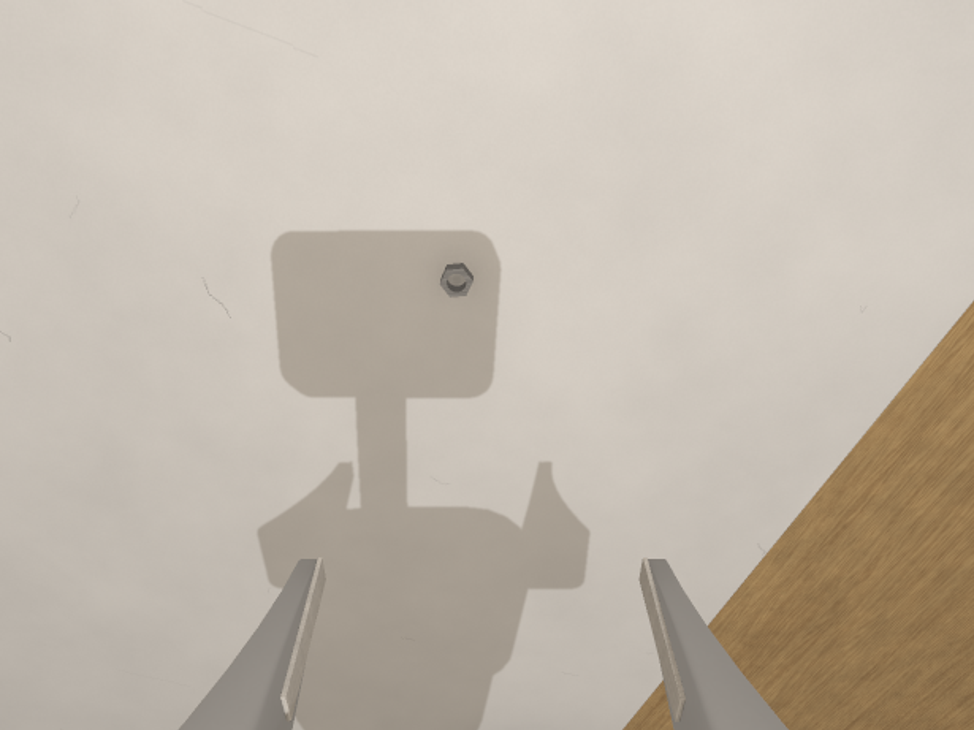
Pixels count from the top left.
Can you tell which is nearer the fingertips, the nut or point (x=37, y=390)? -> the nut
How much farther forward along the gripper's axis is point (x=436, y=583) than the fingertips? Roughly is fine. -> 12 centimeters
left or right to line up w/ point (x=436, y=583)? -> left
